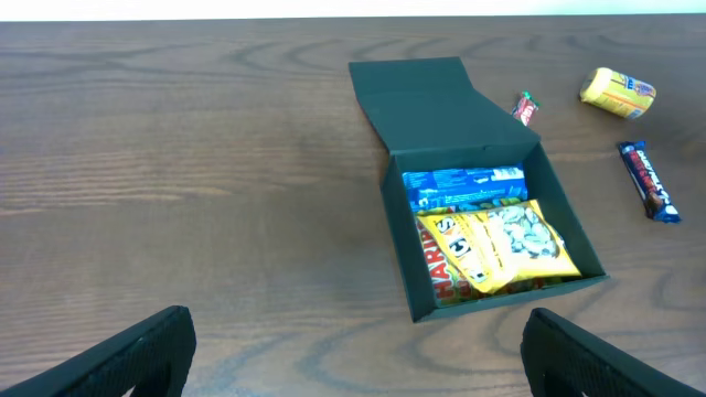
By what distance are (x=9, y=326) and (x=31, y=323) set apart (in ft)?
0.064

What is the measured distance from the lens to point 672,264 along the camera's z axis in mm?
477

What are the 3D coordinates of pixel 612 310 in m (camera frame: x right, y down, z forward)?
(0.318, 0.138, 0.439)

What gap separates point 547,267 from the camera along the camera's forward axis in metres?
0.393

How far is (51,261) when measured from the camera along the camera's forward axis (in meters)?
0.399

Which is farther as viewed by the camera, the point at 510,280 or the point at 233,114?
the point at 233,114

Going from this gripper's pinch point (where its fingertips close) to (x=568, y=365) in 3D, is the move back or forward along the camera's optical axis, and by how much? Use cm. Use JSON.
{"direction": "back", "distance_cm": 2.0}

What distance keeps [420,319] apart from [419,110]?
0.284 m

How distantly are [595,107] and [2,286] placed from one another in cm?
85.5

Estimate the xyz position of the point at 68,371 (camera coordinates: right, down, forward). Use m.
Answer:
(-0.049, 0.029, 0.060)

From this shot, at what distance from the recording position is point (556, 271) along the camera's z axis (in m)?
0.391

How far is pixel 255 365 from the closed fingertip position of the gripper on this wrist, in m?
0.327

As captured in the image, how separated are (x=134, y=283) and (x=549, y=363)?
0.434 m

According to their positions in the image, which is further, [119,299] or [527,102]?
[527,102]

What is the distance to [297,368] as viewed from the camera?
14.74 inches

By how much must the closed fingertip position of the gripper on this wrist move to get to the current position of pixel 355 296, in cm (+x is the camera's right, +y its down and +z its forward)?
(0.1, 7.9, 32.1)

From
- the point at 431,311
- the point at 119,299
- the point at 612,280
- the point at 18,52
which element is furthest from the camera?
the point at 18,52

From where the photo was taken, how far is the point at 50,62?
0.531 m

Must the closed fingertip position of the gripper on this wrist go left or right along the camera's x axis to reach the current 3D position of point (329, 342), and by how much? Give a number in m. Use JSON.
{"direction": "left", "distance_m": 0.028}

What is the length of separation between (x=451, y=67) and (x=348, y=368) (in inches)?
19.55

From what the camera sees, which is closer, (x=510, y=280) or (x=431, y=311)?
(x=431, y=311)

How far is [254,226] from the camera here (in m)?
0.443

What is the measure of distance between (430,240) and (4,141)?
0.562 metres

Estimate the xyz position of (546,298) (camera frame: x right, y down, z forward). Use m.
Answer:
(0.235, 0.122, 0.438)

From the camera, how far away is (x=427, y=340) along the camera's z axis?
40.1cm

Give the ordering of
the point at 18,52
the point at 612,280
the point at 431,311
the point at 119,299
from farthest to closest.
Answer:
the point at 18,52, the point at 612,280, the point at 119,299, the point at 431,311

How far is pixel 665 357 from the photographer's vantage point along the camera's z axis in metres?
0.418
